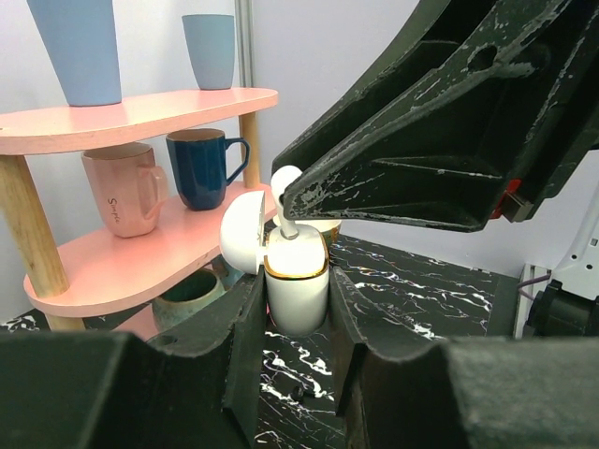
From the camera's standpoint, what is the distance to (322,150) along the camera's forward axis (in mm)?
147

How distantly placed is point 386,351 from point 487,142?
0.100m

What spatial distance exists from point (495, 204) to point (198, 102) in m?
0.403

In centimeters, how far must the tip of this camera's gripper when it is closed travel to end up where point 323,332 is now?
47.9

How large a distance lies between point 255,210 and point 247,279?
0.080 ft

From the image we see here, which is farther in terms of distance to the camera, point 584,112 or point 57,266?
point 57,266

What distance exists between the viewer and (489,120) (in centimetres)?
12.8

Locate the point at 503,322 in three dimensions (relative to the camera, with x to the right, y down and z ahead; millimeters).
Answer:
(348, 162, 623)

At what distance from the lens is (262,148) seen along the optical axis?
3.385ft

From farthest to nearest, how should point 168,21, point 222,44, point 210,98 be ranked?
point 168,21, point 222,44, point 210,98

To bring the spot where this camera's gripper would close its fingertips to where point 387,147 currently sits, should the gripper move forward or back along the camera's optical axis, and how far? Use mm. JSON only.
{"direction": "back", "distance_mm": 22}

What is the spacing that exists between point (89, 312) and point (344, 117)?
1.120 ft

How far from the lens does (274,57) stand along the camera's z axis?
906 millimetres

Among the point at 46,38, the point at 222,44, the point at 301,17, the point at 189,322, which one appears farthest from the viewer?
the point at 301,17

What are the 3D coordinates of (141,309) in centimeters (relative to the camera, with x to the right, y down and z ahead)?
(-27.4, 14.0, 62.4)

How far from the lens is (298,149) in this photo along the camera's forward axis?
145 mm

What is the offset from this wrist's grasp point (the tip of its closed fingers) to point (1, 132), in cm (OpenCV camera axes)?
(-24.5, -9.8, 14.8)

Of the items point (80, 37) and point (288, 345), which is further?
point (288, 345)

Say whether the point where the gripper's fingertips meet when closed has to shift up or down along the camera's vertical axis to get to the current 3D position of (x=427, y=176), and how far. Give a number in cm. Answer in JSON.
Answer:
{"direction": "up", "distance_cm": 3.9}

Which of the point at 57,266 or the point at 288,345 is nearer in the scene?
the point at 57,266

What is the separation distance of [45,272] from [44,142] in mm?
140

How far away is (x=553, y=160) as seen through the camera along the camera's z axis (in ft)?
0.414

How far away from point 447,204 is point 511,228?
74.3cm

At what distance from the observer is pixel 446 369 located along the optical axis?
1.40 inches

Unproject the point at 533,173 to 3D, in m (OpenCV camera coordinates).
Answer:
(0.086, -0.020, 0.134)

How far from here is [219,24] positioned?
0.534 meters

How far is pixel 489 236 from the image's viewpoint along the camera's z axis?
31.77 inches
